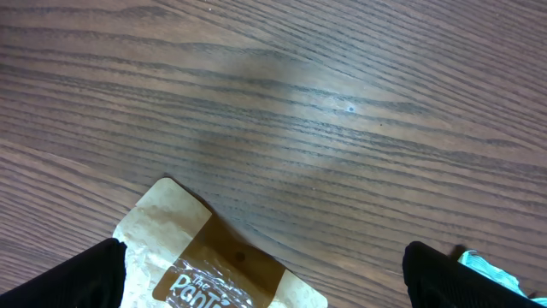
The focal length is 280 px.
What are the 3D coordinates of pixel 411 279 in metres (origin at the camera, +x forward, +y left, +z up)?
(0.090, -0.046, -0.041)

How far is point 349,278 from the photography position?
0.674 feet

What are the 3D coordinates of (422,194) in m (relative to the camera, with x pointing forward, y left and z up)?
(0.197, -0.108, -0.030)

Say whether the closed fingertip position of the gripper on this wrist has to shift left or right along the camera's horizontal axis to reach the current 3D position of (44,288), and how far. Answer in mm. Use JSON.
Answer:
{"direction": "left", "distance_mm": 51}

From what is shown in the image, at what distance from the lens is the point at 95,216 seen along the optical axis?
199mm

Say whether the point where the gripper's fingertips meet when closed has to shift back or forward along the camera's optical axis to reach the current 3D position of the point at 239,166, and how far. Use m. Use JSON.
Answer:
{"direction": "forward", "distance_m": 0.099}

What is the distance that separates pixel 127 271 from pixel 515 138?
0.276 m

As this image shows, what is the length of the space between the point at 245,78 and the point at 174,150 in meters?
0.069

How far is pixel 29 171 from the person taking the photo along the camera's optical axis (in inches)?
7.63

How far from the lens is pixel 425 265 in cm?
8.2

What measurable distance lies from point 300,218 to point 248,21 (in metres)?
0.139

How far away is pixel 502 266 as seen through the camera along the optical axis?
0.204m

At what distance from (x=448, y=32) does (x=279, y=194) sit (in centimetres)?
15.7

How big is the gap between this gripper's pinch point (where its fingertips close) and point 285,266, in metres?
0.120

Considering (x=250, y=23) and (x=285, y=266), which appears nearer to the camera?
(x=250, y=23)

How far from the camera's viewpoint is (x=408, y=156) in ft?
0.633

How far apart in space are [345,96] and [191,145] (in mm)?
111

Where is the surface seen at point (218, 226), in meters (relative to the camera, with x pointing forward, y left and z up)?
(0.195, 0.037, -0.052)

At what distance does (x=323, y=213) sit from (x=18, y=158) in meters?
0.218

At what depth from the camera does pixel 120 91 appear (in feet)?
0.612

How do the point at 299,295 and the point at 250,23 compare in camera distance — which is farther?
the point at 299,295

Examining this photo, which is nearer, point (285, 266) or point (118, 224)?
point (118, 224)

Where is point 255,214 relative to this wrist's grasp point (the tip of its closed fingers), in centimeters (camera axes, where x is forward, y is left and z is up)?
(10.4, 1.1, -0.9)

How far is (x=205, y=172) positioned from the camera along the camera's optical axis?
19.4 cm

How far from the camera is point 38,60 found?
184 mm
